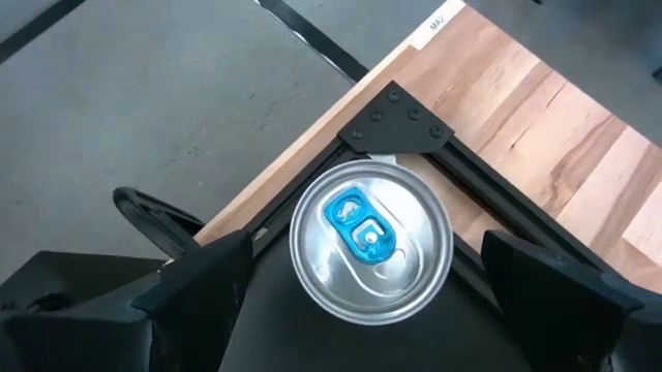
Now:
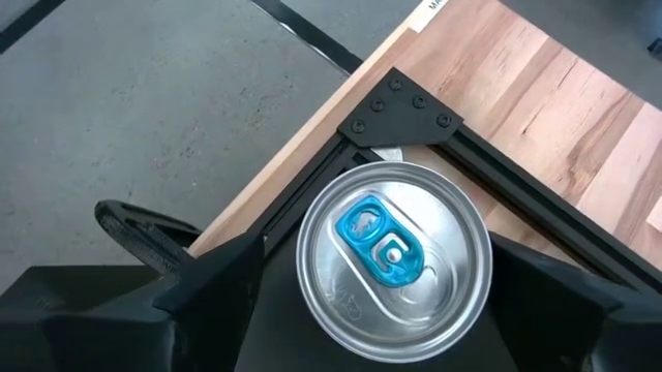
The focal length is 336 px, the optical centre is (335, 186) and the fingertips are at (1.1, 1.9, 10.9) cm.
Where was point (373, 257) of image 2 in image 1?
[353, 239]
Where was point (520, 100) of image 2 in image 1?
[511, 117]
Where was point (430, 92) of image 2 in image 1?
[426, 105]
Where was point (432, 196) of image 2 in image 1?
[407, 192]
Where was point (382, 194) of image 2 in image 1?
[364, 187]
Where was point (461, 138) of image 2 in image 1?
[452, 149]
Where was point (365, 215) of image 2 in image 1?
[349, 203]
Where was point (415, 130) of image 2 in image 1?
[409, 139]
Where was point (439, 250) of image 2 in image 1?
[409, 236]
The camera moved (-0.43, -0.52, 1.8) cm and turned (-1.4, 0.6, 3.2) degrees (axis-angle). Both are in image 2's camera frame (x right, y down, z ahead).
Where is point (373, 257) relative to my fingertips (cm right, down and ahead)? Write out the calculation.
In image 1: (353, 239)
Lens distortion: small
With the camera's turn undone = (353, 239) rotated by (1.4, -0.6, -3.2) degrees = (352, 230)
Shift in y = 230 - 257 = -27 px
Pixels from centre = 230 - 186 = 44 px
Depth = (focal length · move down - pixels from centre · move ahead) / shift = (336 · (-0.52) - 44 · 1.8) / (-27) = (-174.72 - 79.2) / (-27) = -253.92 / (-27) = 9.4 cm
Right of the camera = (x - centre x) · depth / focal length = (373 - 335) · 9.4 / 336 = 1.1 cm
Down from the camera = (y - centre y) · depth / focal length = (257 - 186) · 9.4 / 336 = 2.0 cm
From the fingertips = (right, down, depth) - fingertips = (1.1, 2.0, 9.4) - (1.1, 1.9, 10.9) = (0.0, 0.1, -1.5) cm
Between the fingers? yes
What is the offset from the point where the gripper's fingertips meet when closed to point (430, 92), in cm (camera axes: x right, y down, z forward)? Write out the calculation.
In image 1: (426, 105)
Lens distortion: small
With the camera's turn undone = (426, 105) rotated by (1.4, -0.6, -3.2) degrees = (418, 92)
Shift in x = 418 - 430 = -12 px
Pixels from centre = 418 - 335 = 83 px
Depth = (focal length · move right - pixels from centre · move ahead) / shift = (336 · (-0.43) - 83 · 1.8) / (-12) = (-144.48 - 149.4) / (-12) = -293.88 / (-12) = 24.5 cm
Right of the camera = (x - centre x) · depth / focal length = (430 - 335) · 24.5 / 336 = 6.9 cm
Down from the camera = (y - centre y) · depth / focal length = (92 - 186) · 24.5 / 336 = -6.9 cm
From the fingertips = (right, down, depth) - fingertips = (6.9, -6.9, 24.5) - (1.1, 1.9, 10.9) = (5.8, -8.8, 13.6) cm
Between the fingers? no
